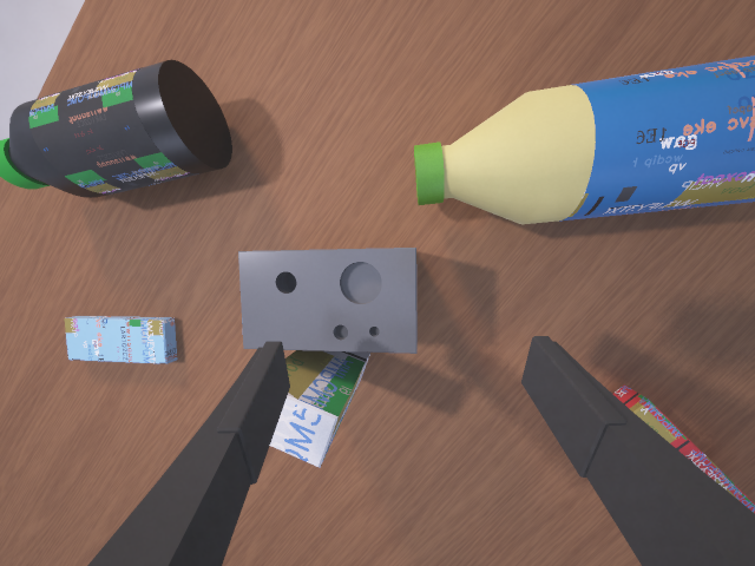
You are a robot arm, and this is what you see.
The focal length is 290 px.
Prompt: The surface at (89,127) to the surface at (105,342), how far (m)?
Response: 0.147

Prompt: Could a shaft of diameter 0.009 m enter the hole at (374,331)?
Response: nope

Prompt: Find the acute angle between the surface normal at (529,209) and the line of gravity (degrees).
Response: 64

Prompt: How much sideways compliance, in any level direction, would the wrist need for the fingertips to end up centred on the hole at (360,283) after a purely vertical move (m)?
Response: 0.033

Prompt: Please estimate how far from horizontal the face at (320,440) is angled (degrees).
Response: 1

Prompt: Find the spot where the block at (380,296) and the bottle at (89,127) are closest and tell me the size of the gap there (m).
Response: 0.064

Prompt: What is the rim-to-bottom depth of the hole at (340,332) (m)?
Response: 0.004

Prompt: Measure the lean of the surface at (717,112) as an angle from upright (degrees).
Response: 88

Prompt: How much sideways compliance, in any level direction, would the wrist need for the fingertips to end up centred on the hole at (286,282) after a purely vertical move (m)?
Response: 0.061

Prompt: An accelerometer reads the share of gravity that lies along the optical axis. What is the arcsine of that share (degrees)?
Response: 81

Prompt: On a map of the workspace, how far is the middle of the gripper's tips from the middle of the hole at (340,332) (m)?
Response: 0.030

